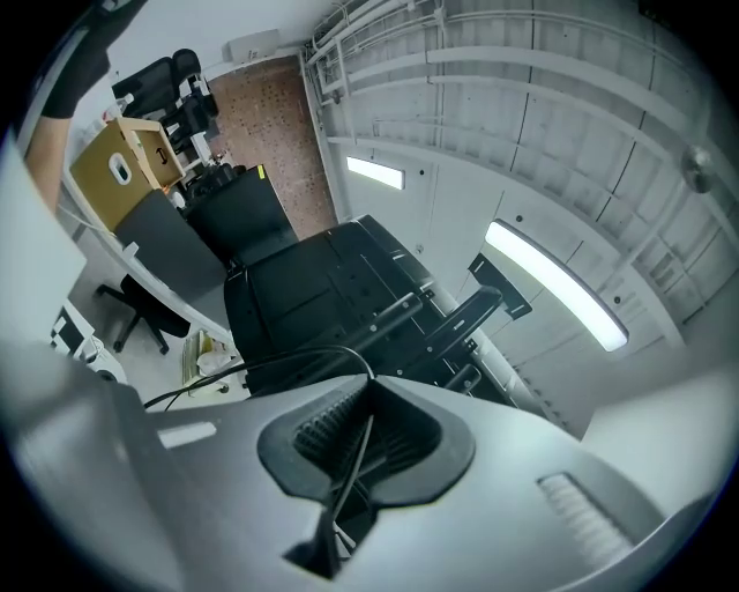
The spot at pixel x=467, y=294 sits 2.07 m from the camera.
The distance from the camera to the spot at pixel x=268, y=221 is 0.66 m.
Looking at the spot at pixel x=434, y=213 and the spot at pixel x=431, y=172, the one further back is the spot at pixel x=434, y=213.
